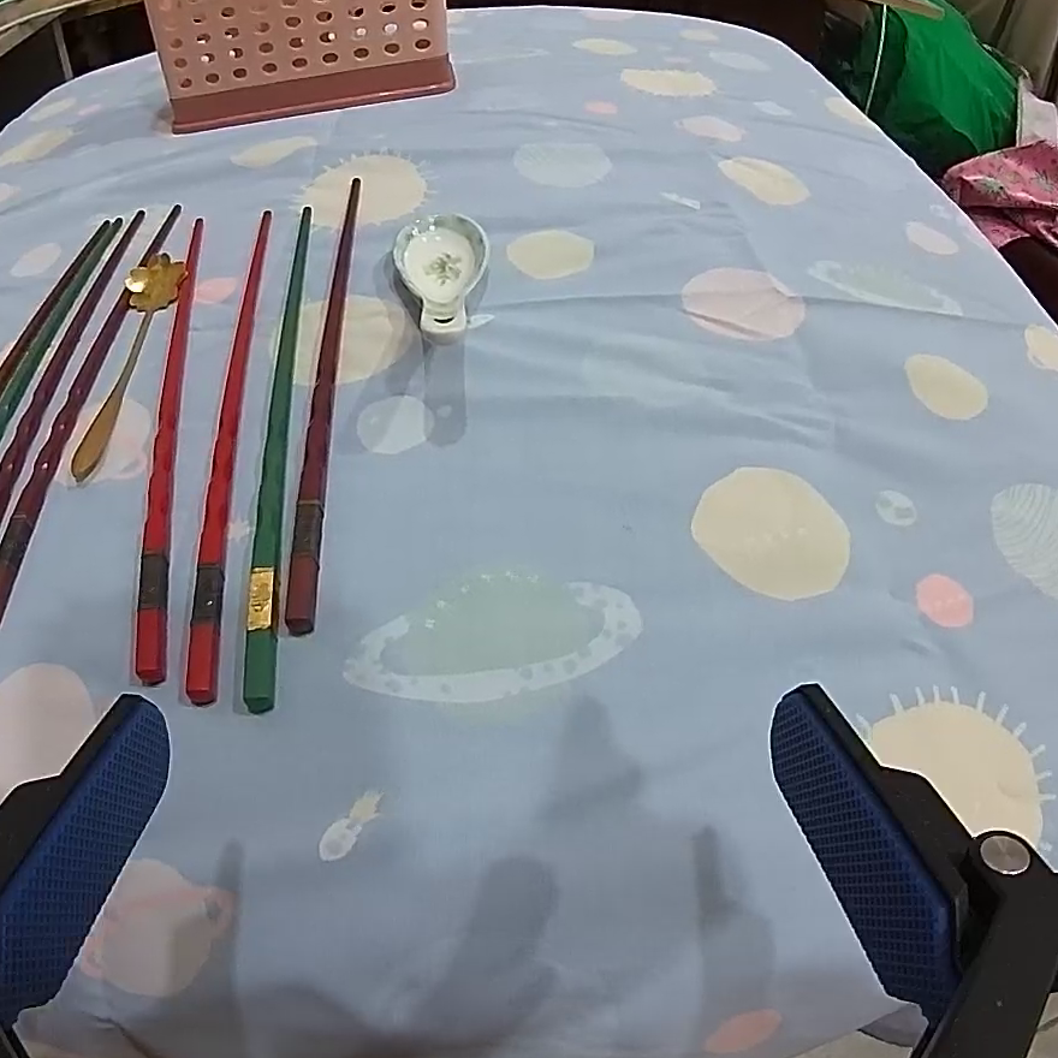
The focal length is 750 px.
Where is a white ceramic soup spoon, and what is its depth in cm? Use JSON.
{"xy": [439, 271], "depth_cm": 28.5}
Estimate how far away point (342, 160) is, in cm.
35.7
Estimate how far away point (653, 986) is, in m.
0.132
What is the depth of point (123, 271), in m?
0.308
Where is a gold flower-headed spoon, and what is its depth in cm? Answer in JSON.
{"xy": [155, 281], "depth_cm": 28.7}
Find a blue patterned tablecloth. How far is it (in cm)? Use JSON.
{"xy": [709, 528], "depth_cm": 20.5}
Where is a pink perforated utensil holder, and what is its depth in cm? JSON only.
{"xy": [299, 6], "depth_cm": 36.0}
